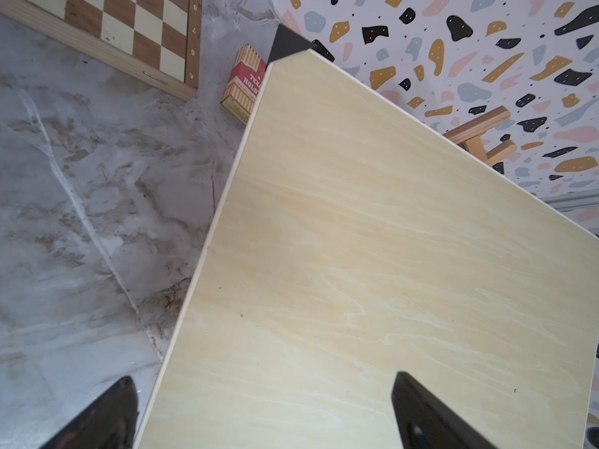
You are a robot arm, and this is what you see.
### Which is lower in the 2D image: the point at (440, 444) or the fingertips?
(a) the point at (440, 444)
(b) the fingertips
a

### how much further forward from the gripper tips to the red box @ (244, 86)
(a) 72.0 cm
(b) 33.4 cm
b

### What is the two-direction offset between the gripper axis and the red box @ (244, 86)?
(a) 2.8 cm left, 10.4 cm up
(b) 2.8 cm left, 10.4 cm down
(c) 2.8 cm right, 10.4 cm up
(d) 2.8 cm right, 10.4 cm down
a

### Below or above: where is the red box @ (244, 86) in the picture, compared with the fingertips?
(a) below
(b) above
b

